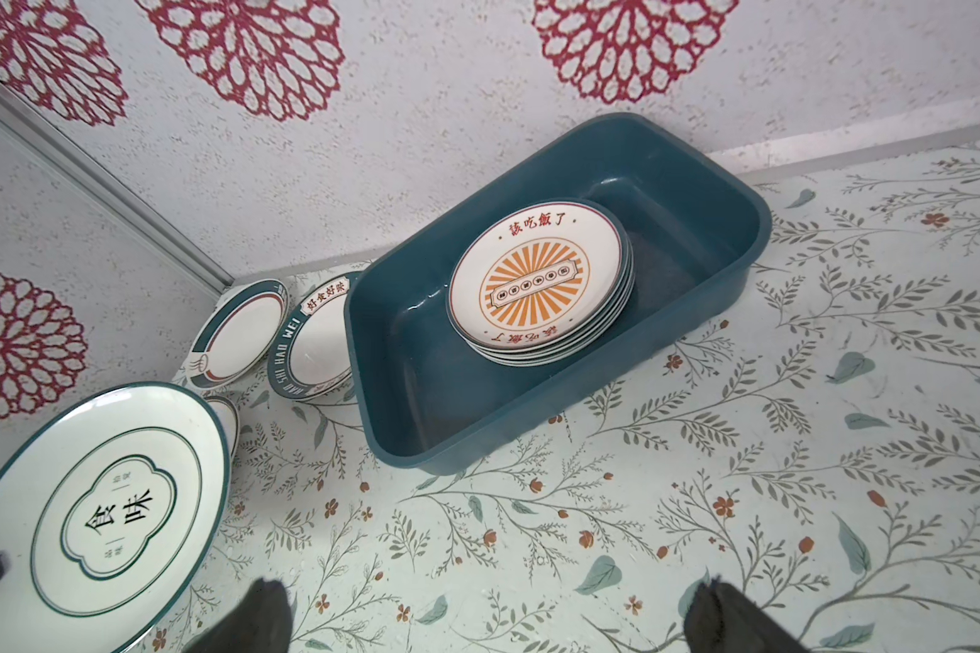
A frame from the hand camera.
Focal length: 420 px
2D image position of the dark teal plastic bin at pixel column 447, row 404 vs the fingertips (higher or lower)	higher
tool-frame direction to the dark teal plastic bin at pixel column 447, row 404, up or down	down
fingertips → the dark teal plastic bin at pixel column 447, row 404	326 mm
